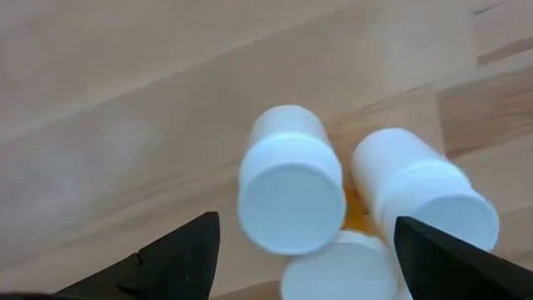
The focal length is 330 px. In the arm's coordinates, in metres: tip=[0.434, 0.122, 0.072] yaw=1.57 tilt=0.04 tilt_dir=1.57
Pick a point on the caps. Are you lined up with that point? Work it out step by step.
Caps: pixel (291, 197)
Spot straight below the gripper: (313, 232)
Offset right in the picture: about -0.008 m
Offset up in the picture: about 0.014 m
Picture right, in the arm's axes = (cos(yaw), sin(yaw)) = (cos(1.57), sin(1.57)) = (0.001, 1.000)
Picture up, in the arm's axes = (-sin(yaw), cos(yaw)) = (-1.000, 0.001)
Move = offset right * picture right + offset up * picture up = -0.008 * (0.001, 1.000) + 0.014 * (-1.000, 0.001) = (-0.014, -0.008) m
Goal = tip + move = (0.434, 0.122) + (-0.014, -0.008) = (0.420, 0.114) m
Length of the move = sqrt((-0.014)^2 + (-0.008)^2) = 0.016 m
Lined up (within 0.02 m)? 0.016 < 0.02, so yes
